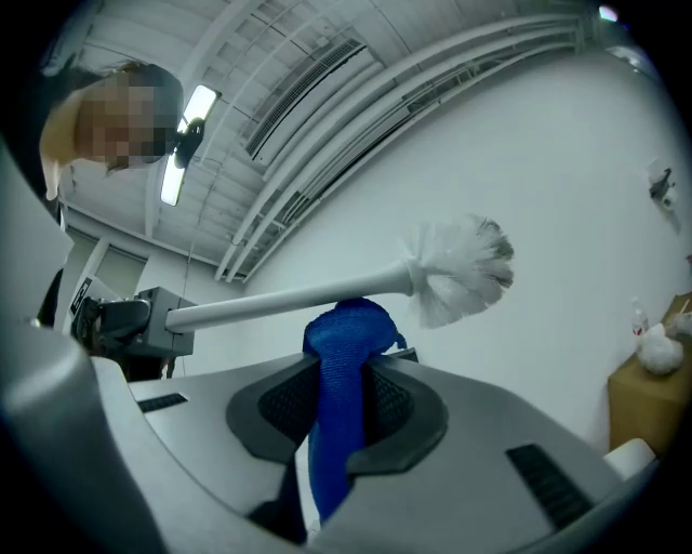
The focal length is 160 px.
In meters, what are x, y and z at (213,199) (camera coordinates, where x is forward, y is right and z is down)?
(1.507, -1.496, -0.840)

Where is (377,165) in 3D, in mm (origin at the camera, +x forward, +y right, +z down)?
(1194, 288, -885)

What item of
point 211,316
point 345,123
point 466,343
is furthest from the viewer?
point 345,123

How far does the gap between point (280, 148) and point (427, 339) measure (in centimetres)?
170.2

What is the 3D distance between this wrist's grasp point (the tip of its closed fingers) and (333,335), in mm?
22

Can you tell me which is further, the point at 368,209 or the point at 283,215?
the point at 283,215

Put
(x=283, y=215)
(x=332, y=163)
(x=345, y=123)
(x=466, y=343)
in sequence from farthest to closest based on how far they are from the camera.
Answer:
(x=283, y=215) → (x=332, y=163) → (x=345, y=123) → (x=466, y=343)

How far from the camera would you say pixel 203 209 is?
154.5 centimetres

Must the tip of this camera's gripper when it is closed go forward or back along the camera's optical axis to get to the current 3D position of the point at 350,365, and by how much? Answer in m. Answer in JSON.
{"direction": "back", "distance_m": 0.022}

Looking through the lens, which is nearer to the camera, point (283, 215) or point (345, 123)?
point (345, 123)

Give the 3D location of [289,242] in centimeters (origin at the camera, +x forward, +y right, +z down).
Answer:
(179.6, -61.2, -33.4)

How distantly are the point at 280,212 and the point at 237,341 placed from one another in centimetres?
182.1

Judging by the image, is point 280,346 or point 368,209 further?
point 280,346

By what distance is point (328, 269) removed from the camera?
3.957 ft

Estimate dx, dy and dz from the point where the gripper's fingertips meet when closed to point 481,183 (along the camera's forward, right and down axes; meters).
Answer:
(0.515, 0.712, -0.505)

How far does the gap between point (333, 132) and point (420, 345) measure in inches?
61.23

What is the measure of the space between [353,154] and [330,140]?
0.252 metres

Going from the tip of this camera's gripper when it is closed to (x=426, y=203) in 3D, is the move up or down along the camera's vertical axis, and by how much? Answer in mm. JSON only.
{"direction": "up", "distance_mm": 434}

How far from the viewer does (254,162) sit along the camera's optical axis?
1.360 meters

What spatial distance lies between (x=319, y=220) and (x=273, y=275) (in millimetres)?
870

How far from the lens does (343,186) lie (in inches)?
55.82

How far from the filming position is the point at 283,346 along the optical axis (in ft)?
4.274

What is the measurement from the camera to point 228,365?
1.692 metres

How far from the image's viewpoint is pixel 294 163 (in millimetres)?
1154

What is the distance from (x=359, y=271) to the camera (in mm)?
1006

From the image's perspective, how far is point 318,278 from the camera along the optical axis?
1.251m

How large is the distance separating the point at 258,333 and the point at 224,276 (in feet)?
3.894
